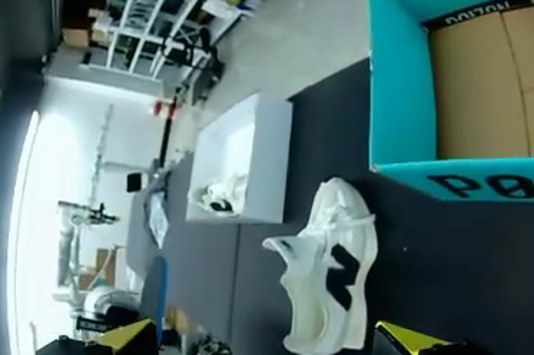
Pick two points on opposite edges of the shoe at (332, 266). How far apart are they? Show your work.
Real size ≈ 14.8 cm
Endpoints: (280, 277), (374, 258)
Size in pixels = √((374 − 280)² + (277 − 258)²) = 96 px
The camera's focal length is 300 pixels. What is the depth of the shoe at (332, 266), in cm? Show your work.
Distance = focal length × real size ÷ size in pixels = 300 × 14.8 ÷ 96 = 46.2 cm
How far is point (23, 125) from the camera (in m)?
3.474
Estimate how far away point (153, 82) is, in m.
4.651
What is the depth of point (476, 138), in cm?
31.5
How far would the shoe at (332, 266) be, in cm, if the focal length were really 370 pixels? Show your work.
Distance = focal length × real size ÷ size in pixels = 370 × 14.8 ÷ 96 = 57.0 cm
